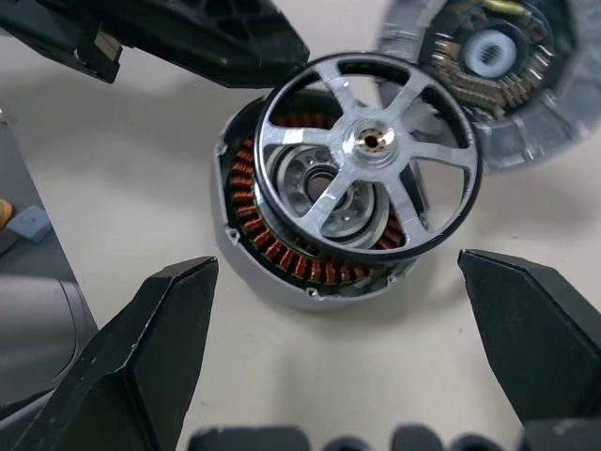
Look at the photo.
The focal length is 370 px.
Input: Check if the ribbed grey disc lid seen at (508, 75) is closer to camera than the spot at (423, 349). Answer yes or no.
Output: Yes
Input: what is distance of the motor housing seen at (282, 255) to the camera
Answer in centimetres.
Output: The depth is 14.0 cm.
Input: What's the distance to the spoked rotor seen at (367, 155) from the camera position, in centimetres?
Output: Its depth is about 12.2 cm.
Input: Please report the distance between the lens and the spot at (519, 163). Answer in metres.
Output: 0.129 m or so.
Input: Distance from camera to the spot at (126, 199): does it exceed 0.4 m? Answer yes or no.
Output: No
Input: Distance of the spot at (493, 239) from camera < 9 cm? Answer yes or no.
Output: No
